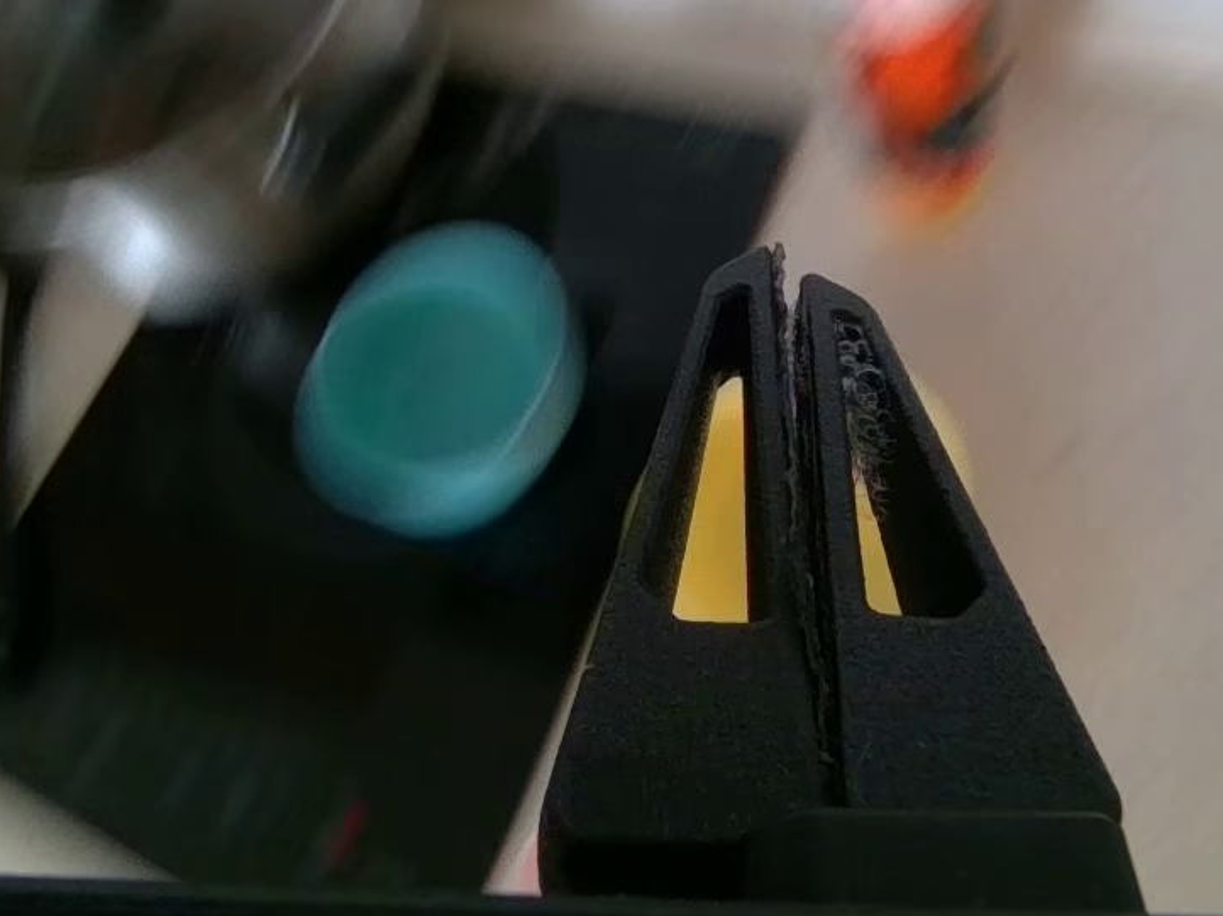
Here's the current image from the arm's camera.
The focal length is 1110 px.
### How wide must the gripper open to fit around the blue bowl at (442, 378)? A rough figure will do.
roughly 12 cm

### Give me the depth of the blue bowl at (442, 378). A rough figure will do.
That's 49 cm.

